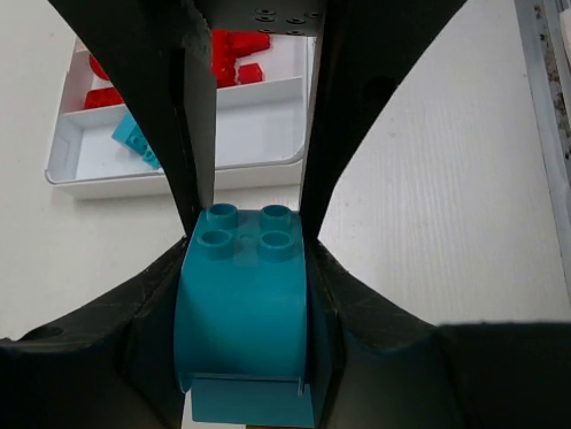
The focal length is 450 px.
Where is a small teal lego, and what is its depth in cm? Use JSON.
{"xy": [241, 297], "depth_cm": 10.8}
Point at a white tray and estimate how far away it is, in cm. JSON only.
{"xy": [262, 116], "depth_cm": 43.5}
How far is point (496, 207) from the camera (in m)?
0.356
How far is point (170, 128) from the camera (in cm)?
11.8
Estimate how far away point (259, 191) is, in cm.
41.7
